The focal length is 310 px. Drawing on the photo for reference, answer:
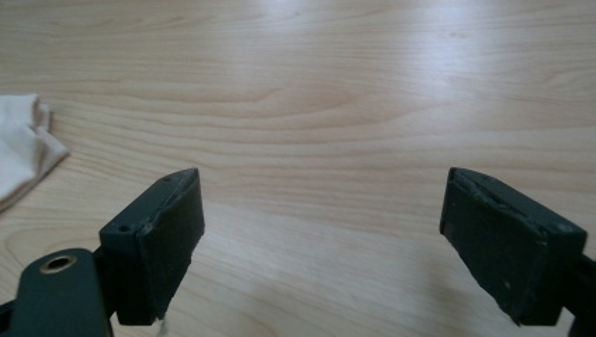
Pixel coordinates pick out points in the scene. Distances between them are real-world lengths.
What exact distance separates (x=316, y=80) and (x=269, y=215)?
0.317ft

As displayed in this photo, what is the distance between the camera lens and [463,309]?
0.103 meters

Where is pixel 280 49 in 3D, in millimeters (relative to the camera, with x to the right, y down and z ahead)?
(-12, -86, 222)

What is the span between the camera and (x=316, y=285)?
116 mm

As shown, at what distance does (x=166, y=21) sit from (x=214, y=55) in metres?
0.099

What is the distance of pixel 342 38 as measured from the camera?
0.710 feet

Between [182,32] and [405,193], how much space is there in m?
0.242

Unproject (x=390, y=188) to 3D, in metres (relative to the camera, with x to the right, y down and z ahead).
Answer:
(0.041, 0.009, 0.136)

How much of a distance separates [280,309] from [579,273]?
0.288ft

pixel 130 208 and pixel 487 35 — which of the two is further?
pixel 487 35

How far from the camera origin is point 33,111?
0.655ft

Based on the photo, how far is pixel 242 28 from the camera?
253mm

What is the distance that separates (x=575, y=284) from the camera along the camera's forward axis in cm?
6.1

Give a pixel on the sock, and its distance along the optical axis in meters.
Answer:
(24, 148), 0.183 meters

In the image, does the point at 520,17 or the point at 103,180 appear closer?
the point at 103,180

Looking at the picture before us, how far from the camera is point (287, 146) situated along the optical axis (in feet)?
0.533

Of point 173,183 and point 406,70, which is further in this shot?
point 406,70

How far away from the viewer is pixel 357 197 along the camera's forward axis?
13.6 cm
